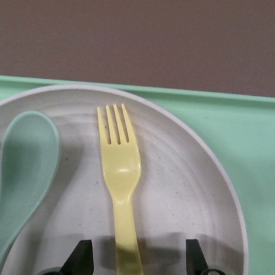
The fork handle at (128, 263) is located 1 cm from the end effector's fingertips.
